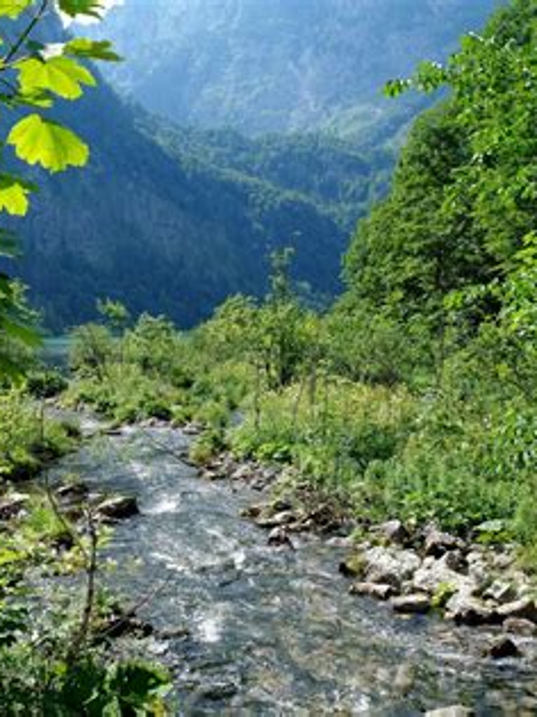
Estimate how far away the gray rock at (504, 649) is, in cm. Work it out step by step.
Edges: (485, 651), (517, 647)
Physical size ≈ 37.7 cm
Apparent size = √((517 − 485)² + (651 − 647)²) = 32 px
Focal length ≈ 750 px
Depth = focal length × physical size ÷ apparent size = 750 × 37.7 ÷ 32 = 883.6 cm
